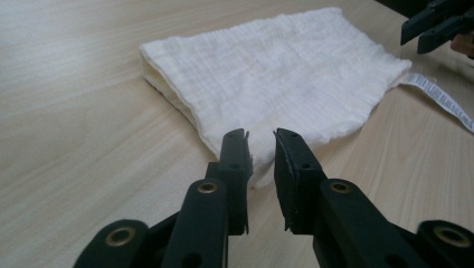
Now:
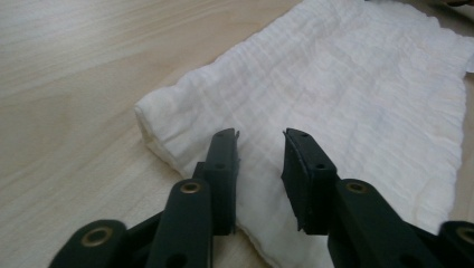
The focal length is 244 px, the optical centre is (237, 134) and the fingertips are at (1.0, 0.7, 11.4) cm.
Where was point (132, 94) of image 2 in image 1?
[137, 107]
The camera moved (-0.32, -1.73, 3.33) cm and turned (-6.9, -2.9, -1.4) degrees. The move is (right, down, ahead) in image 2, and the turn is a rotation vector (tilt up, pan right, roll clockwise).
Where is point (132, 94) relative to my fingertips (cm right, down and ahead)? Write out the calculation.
Match in image 1: (137, 107)
Lens distortion: small
Without the rotation = (137, 107) rotated by (6.9, 2.9, 1.4) degrees = (150, 75)
Disparity in y = 75 - 94 = -19 px
Pixels from centre = 75 - 134 = -59 px
Depth = (focal length * move down - pixels from centre * move ahead) / disparity = (244 * (-1.73) - (-59) * 3.33) / (-19) = (-422.12 - (-196.47)) / (-19) = -225.65 / (-19) = 11.9 cm
Right of the camera = (x - centre x) * depth / focal length = (132 - 237) * 11.9 / 244 = -5.1 cm
Down from the camera = (y - centre y) * depth / focal length = (94 - 134) * 11.9 / 244 = -2.0 cm
From the fingertips = (right, down, depth) - fingertips = (-5.1, -2.0, 11.9) - (1.0, 0.7, 11.4) = (-6.1, -2.7, 0.5) cm
Would the fingertips close on that exact spot? no
